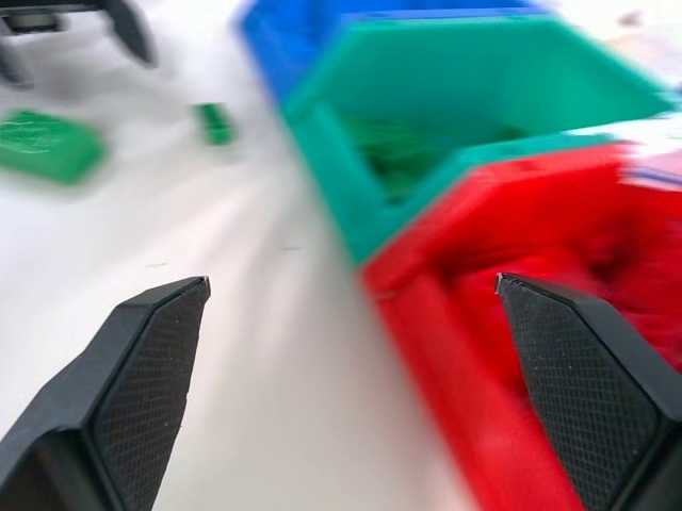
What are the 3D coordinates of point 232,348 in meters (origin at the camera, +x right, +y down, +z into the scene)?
(-0.046, 0.042, 0.187)

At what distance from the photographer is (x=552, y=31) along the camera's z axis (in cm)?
26.1

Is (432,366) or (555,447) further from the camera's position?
(432,366)

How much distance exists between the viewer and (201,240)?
225 millimetres

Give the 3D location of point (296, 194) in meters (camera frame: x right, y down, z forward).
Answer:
(-0.024, -0.036, 0.252)

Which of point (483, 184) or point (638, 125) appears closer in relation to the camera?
point (483, 184)

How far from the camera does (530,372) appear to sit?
0.288 feet

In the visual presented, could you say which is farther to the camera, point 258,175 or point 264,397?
point 258,175

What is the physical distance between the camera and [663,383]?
0.194ft

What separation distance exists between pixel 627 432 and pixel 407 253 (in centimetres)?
11.6

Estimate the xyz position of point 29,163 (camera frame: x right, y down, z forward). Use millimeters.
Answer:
(-168, -50, 228)

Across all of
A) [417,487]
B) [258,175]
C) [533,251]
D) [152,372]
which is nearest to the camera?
[152,372]

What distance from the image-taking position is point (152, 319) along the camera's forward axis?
0.07 m

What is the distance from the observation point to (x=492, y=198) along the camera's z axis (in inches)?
6.23

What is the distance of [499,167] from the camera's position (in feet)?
0.52

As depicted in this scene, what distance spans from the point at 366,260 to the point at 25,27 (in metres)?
0.28

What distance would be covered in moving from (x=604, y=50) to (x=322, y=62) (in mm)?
164

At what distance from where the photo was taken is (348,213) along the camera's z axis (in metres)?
0.20

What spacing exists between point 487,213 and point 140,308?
0.434 ft

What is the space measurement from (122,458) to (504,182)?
0.469ft

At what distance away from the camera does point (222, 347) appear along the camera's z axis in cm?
18.7

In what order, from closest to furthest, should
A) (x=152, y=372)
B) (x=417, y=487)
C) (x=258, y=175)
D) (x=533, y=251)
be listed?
1. (x=152, y=372)
2. (x=417, y=487)
3. (x=533, y=251)
4. (x=258, y=175)

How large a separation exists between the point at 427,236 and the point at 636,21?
1.727 ft
